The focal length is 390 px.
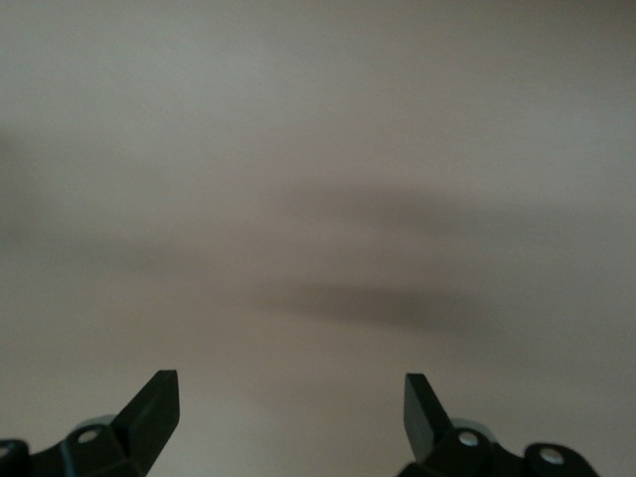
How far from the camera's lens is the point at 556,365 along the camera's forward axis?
1.209 feet

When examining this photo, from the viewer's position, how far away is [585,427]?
1.268 feet

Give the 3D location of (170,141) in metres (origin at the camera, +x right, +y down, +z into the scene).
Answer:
(-0.127, -0.083, 0.324)

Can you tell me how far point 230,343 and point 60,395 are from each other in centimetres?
19.2

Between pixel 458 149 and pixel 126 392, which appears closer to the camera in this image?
pixel 458 149

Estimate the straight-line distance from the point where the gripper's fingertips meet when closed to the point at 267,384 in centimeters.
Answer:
23.9

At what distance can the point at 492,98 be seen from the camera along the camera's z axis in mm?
309

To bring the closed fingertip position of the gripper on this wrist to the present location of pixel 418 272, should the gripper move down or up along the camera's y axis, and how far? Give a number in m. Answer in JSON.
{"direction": "up", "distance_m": 0.030}

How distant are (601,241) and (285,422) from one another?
34.6 centimetres

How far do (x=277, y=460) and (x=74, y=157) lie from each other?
1.176ft

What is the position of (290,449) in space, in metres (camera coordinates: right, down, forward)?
(-0.032, 0.222, 0.404)

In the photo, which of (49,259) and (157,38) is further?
(49,259)

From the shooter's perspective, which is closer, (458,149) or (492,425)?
(458,149)

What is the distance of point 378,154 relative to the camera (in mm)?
323

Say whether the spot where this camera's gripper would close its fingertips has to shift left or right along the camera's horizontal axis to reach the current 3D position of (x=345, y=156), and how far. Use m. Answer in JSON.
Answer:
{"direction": "right", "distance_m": 0.032}

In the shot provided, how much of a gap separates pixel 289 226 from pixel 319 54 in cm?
14.3

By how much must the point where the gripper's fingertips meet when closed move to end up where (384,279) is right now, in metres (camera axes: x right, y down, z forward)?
(0.069, -0.023, 0.188)

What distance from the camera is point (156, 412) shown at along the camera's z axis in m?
0.129

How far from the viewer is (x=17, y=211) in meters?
0.343

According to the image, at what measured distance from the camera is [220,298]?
14.16 inches

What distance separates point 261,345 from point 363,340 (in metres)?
0.098

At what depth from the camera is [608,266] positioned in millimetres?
343

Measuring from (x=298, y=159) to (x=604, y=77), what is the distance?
0.254 meters

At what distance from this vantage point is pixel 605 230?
33.5 cm

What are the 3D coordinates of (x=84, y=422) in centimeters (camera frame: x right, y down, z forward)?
(-24.8, 19.2, 40.0)

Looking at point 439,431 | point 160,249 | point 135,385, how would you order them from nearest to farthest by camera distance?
point 439,431 → point 160,249 → point 135,385

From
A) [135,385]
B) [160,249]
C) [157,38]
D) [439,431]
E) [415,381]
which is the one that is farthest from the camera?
[135,385]
